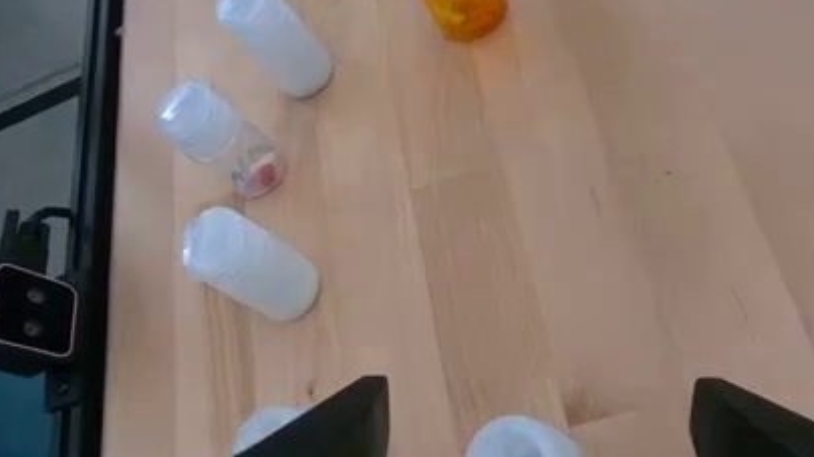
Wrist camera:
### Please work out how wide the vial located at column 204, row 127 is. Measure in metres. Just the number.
0.028

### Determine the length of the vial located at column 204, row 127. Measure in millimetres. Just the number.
67

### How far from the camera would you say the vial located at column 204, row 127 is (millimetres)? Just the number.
304

